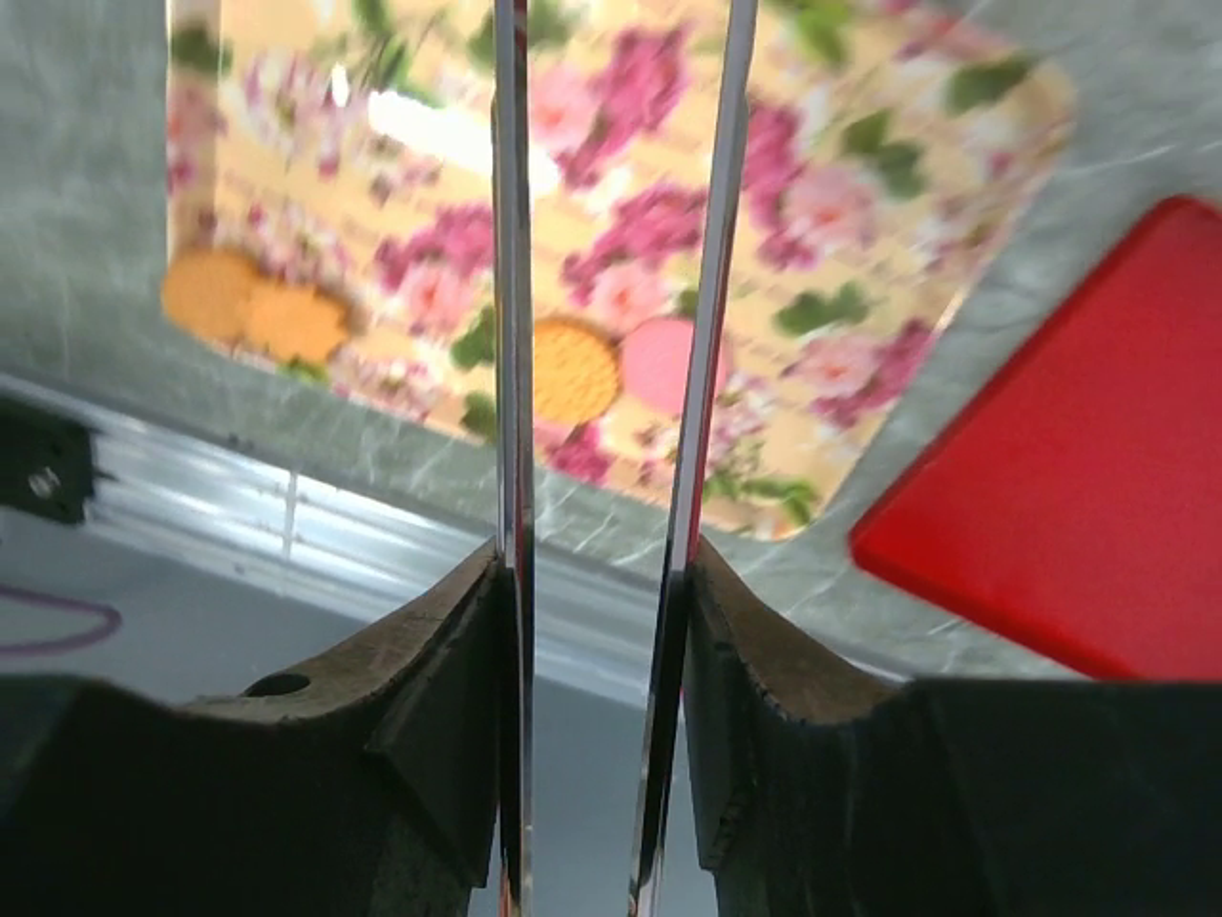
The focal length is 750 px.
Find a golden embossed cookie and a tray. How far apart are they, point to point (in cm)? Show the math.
Golden embossed cookie: at (294, 323), depth ≈ 30.7 cm
Tray: at (329, 128), depth ≈ 27.8 cm
Offset across the image ≈ 7.2 cm
Depth offset = 30.7 − 27.8 = 2.9 cm
Total distance = √(offset across the image² + depth offset²) = √(7.2² + 2.9²) = 7.8 cm
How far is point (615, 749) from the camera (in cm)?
47.5
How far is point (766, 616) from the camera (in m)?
0.10
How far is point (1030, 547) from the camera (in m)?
0.36
